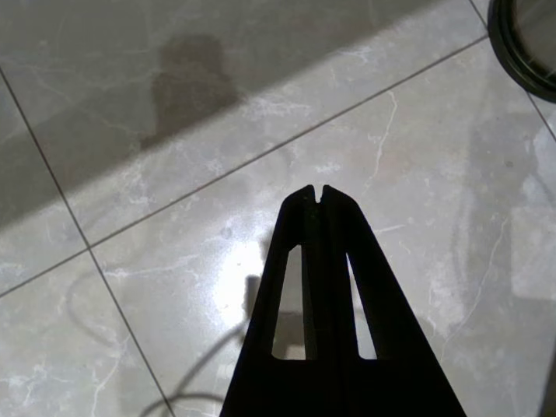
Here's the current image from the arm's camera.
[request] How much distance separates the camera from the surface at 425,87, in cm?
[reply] 66.3 cm
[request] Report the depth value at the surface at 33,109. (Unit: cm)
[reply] 65.3 cm
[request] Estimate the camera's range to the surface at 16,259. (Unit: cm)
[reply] 62.4 cm
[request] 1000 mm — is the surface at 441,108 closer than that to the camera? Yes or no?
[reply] Yes
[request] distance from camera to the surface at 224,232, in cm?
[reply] 63.2 cm
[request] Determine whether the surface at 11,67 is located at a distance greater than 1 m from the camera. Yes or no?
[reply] No
